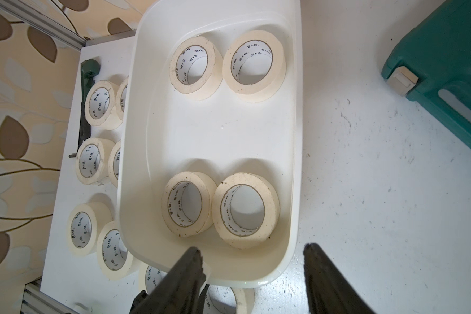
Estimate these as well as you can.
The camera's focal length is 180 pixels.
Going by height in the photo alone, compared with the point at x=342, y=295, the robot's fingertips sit higher.
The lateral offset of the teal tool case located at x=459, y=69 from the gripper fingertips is 10.1 inches to the right.
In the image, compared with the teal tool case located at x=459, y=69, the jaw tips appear lower.
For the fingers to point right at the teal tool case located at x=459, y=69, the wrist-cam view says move up.
